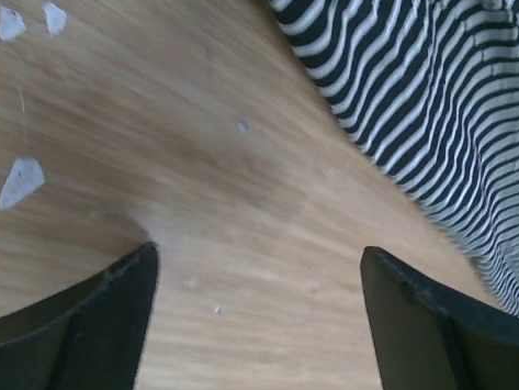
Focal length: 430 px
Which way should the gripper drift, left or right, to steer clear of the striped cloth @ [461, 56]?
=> left
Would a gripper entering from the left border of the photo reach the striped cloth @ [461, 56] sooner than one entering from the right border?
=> no
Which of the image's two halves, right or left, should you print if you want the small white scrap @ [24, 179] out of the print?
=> right
